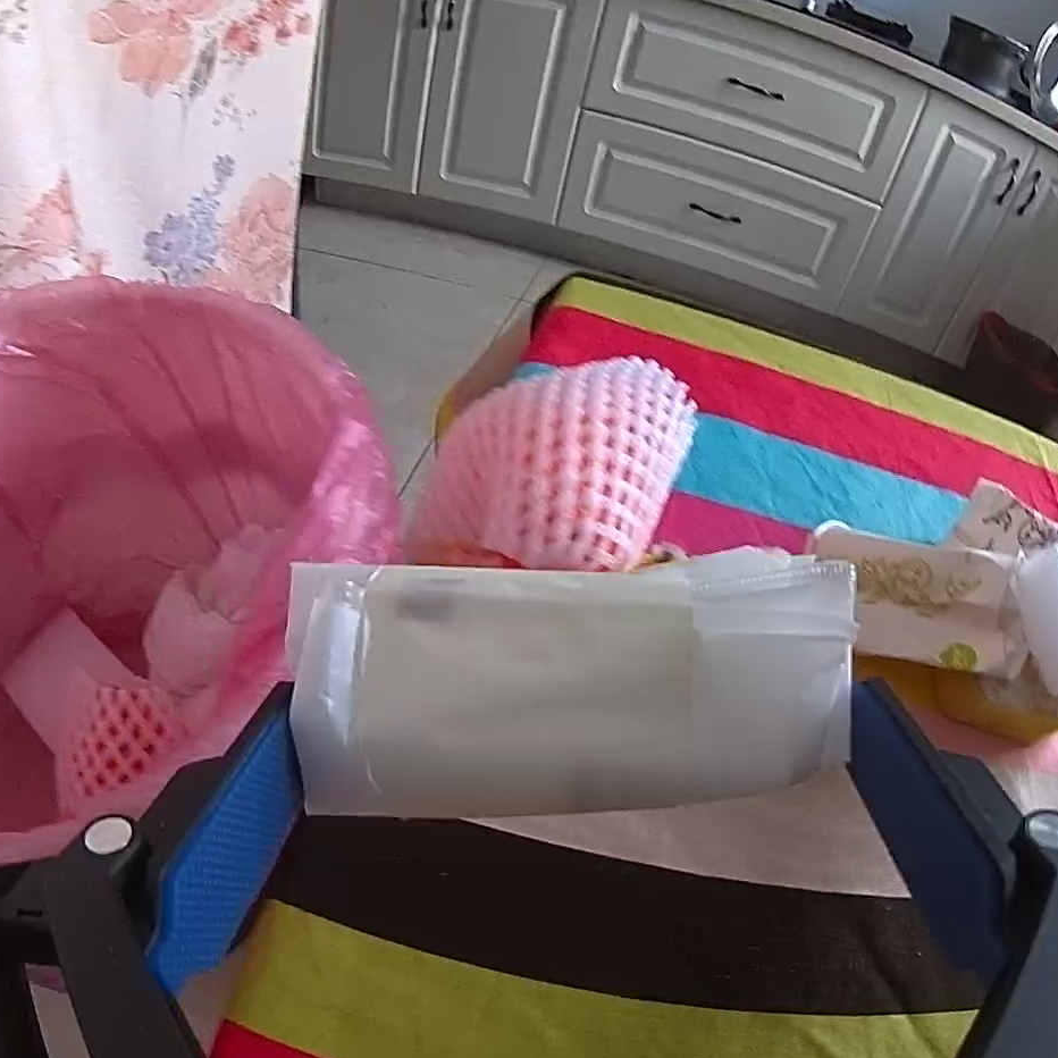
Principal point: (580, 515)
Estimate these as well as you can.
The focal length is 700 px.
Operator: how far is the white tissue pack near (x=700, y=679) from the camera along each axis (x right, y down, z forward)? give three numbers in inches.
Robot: 0.7, 1.1, 4.2
